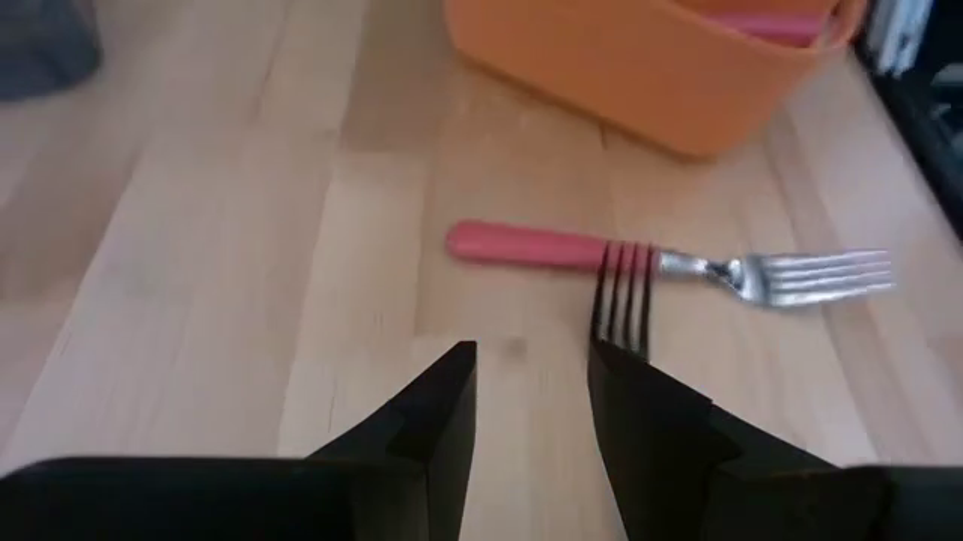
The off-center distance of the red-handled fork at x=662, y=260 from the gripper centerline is 71mm right.
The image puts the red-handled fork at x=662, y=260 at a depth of 224mm.
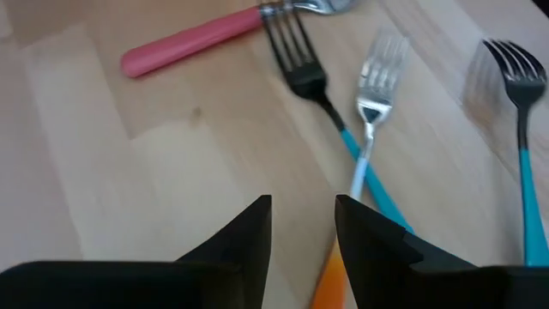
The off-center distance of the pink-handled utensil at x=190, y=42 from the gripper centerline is 67mm left.
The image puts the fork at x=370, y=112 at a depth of 168mm.
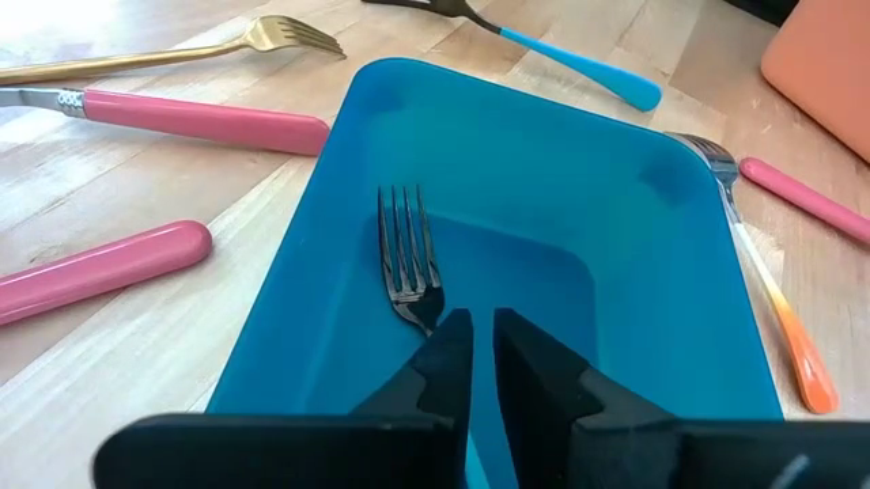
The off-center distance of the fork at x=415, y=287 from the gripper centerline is 20mm left.
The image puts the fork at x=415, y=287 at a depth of 173mm.
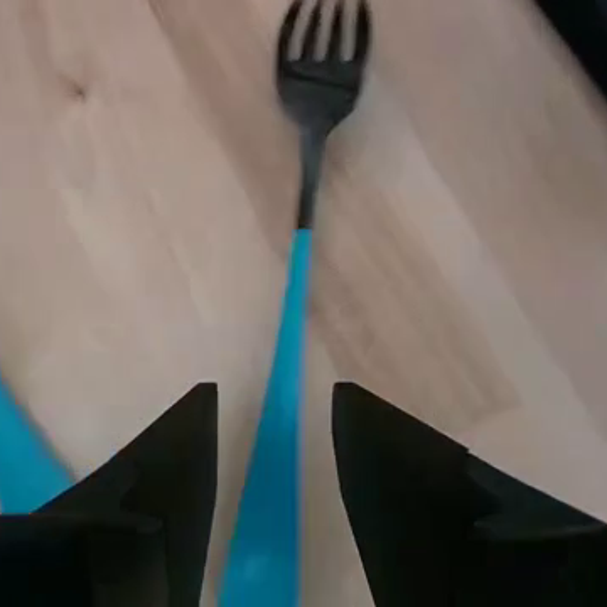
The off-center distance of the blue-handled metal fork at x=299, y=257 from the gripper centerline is 9mm right.
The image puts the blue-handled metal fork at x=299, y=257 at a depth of 136mm.
